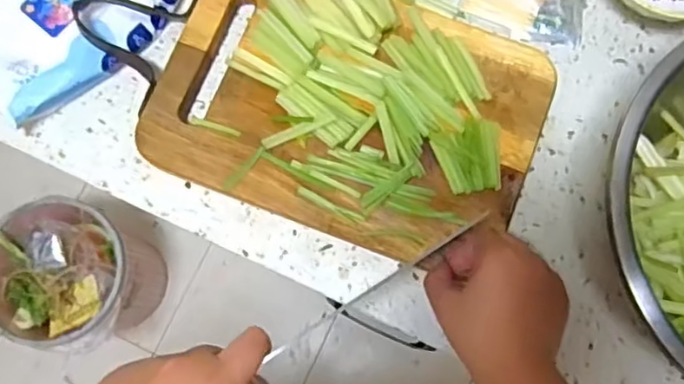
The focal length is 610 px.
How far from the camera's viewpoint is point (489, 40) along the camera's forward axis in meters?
0.497

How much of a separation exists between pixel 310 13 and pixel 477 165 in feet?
0.605

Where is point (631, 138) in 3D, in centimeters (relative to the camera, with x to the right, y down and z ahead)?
(18.2, -3.4, 37.1)

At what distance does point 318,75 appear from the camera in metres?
0.490

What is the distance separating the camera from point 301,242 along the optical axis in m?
0.493

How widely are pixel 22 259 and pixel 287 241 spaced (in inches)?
29.68

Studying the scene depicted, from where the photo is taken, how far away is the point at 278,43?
0.498m

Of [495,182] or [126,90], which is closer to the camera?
[495,182]

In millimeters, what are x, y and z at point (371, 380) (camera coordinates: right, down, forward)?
(63, 381, 1229)

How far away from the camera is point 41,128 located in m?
0.530

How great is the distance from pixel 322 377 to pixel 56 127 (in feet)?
2.791

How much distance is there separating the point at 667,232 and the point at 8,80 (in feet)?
1.723

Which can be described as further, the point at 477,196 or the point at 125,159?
the point at 125,159

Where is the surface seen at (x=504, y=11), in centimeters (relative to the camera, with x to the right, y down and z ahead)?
(14.1, -15.6, 51.8)

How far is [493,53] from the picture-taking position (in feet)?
1.611

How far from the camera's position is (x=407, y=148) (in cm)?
47.2

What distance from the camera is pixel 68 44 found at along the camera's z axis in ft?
1.689

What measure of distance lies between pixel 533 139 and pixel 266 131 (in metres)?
0.212

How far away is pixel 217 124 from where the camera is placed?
1.645 feet

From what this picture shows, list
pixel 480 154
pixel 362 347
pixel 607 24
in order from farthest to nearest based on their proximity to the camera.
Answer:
pixel 362 347
pixel 607 24
pixel 480 154

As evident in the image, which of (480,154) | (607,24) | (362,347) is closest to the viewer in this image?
(480,154)

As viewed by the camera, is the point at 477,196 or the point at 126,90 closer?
the point at 477,196

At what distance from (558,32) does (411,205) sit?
203 mm
